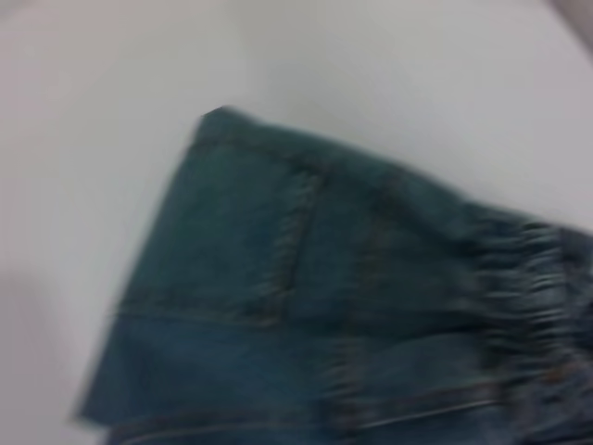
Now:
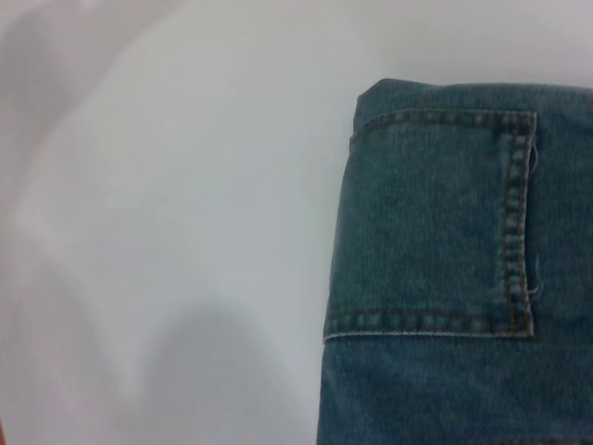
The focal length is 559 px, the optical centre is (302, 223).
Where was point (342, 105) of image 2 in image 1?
[188, 119]
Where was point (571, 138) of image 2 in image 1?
[349, 186]
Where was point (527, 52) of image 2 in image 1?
[342, 114]
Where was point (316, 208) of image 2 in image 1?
[144, 200]
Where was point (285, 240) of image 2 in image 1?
[109, 223]
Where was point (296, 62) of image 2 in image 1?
[158, 72]
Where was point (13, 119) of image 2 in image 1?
out of view
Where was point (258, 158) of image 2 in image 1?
[102, 146]
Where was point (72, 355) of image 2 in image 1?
out of view
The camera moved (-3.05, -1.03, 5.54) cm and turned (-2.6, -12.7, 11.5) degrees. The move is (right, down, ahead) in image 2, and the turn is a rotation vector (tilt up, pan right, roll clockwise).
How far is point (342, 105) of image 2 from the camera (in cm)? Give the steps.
Match in image 1: (188, 119)
Lens distortion: small
With the camera's turn undone = (188, 119) rotated by (2.6, 12.7, -11.5) degrees = (292, 108)
Shift in x = 292 - 342 = -50 px
Pixels from centre = 292 - 302 = -10 px
Depth = (focal length * move right - pixels from centre * move ahead) / shift = (559 * (-3.05) - (-10) * 5.54) / (-50) = (-1704.95 - (-55.4)) / (-50) = -1649.55 / (-50) = 33.0 cm
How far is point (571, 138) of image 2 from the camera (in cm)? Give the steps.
Match in image 1: (349, 186)
Lens distortion: small
With the camera's turn undone = (349, 186) rotated by (2.6, 12.7, -11.5) degrees = (466, 136)
Shift in x = 466 - 571 = -105 px
Pixels from centre = 466 - 302 = 164 px
Depth = (focal length * move right - pixels from centre * move ahead) / shift = (559 * (-3.05) - 164 * 5.54) / (-105) = (-1704.95 - 908.56) / (-105) = -2613.51 / (-105) = 24.9 cm
